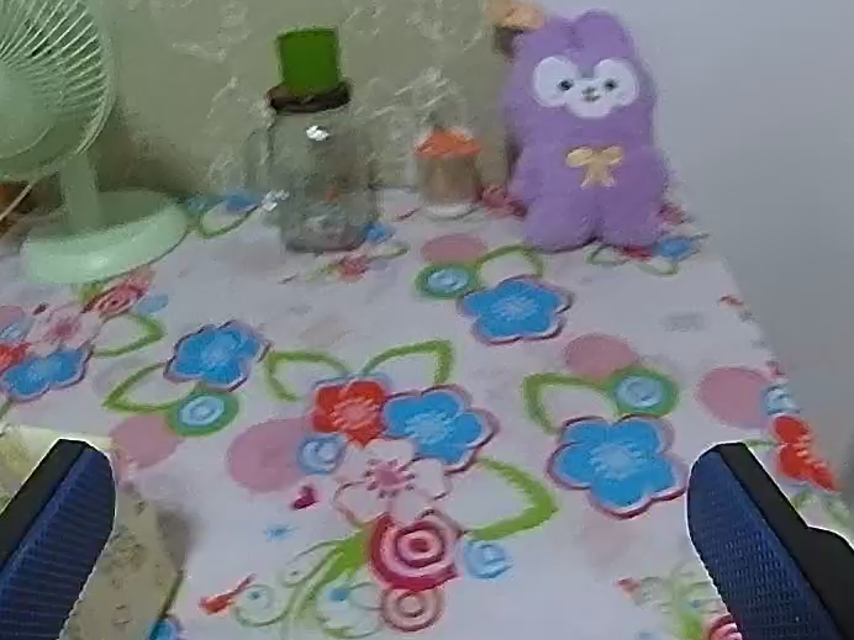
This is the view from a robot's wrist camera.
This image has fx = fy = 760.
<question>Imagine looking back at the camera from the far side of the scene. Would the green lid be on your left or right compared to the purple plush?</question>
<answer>Right.</answer>
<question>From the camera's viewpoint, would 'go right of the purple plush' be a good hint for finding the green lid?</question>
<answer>No.</answer>
